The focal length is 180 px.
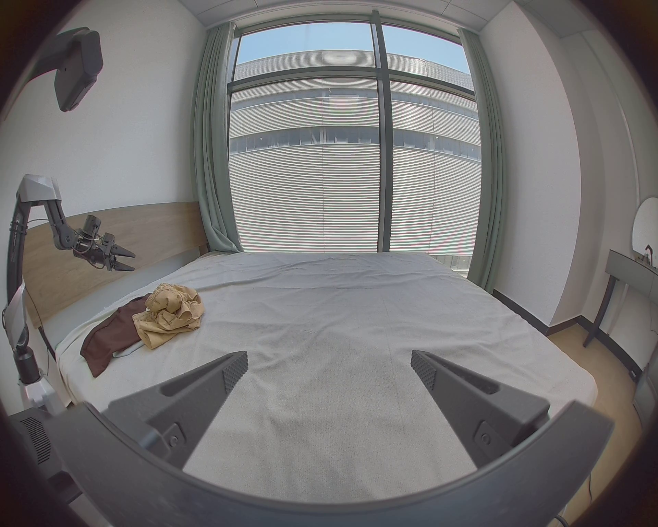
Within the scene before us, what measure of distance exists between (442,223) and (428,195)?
27.6cm

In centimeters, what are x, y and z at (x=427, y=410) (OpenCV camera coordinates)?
(19.4, 28.7, 25.5)

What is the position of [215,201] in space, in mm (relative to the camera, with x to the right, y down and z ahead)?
(-958, -520, 1292)

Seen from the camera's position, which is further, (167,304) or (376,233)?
(376,233)

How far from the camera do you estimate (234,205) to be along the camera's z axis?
1429 millimetres

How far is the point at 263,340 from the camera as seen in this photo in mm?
478

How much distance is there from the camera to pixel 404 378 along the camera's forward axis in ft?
1.102

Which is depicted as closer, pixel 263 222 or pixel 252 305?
pixel 252 305

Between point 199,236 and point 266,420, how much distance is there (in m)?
1.594

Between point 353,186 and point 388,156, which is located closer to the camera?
point 388,156

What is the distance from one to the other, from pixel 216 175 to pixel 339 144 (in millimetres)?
1065

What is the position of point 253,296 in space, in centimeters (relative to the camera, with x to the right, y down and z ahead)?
(-32.6, 14.6, 72.5)

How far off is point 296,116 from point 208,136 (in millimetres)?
768

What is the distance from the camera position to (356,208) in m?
1.487

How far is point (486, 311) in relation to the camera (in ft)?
1.796

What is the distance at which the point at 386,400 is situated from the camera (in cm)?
29.2

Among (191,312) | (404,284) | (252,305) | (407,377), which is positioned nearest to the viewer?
(407,377)

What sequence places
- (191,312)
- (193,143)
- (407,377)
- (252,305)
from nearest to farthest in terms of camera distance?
(407,377) < (191,312) < (252,305) < (193,143)

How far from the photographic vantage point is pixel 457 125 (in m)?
1.135

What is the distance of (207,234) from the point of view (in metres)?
1.360

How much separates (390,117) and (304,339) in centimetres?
165.1

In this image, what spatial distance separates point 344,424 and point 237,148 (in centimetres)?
187.5

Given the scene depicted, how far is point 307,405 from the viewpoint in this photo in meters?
0.294
